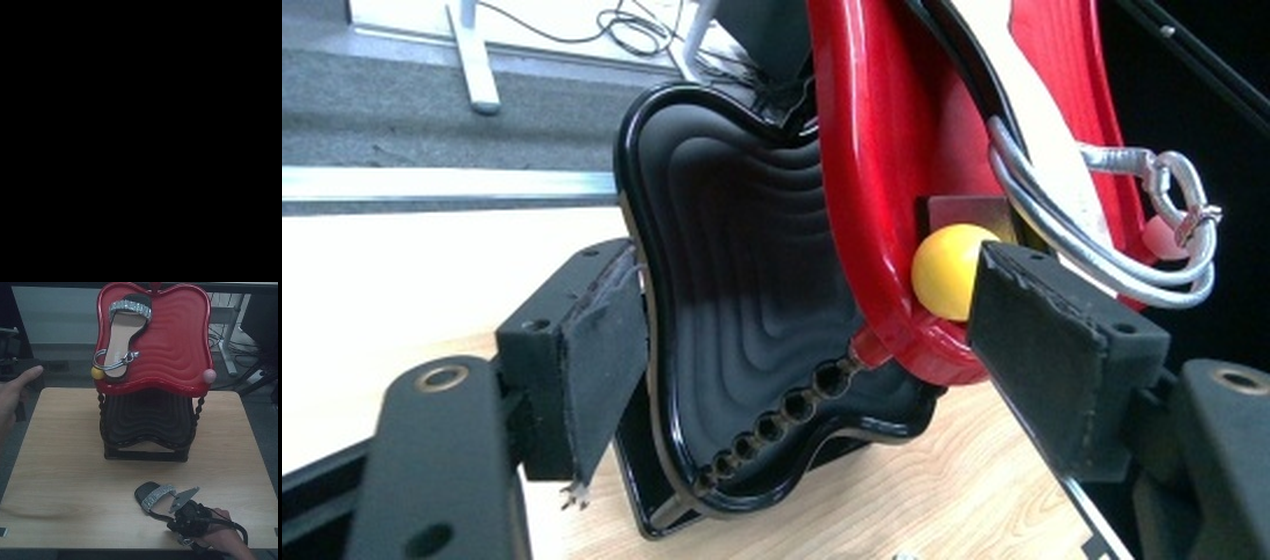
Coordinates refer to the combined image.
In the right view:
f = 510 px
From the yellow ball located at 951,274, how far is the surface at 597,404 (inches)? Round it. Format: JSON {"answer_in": 5}
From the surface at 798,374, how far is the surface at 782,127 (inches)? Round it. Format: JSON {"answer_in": 8}
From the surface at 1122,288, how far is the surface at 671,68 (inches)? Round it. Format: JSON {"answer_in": 80}
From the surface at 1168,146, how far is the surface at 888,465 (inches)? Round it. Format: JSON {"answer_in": 38}
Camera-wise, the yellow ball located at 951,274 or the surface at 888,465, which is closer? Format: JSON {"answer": "yellow ball located at 951,274"}
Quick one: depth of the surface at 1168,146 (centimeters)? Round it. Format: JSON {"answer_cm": 103}
